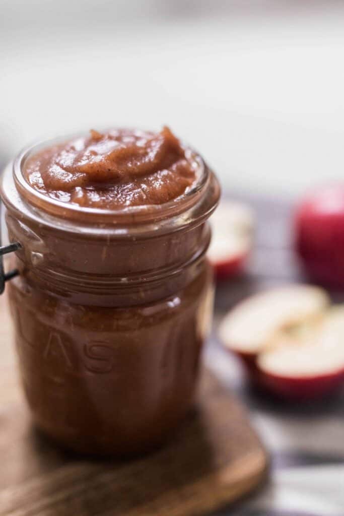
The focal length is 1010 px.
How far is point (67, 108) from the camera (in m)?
0.84
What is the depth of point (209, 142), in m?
0.79
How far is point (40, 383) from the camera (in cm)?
49.0
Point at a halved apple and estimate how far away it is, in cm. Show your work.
Location: (270, 316)
Edges: (220, 339), (324, 291)
Size in pixels = sqrt((324 - 220)^2 + (339 - 291)^2) = 115 px
Physical size ≈ 6.6 cm
Depth = focal length * physical size / size in pixels = 1010 * 6.6 / 115 = 58.0 cm
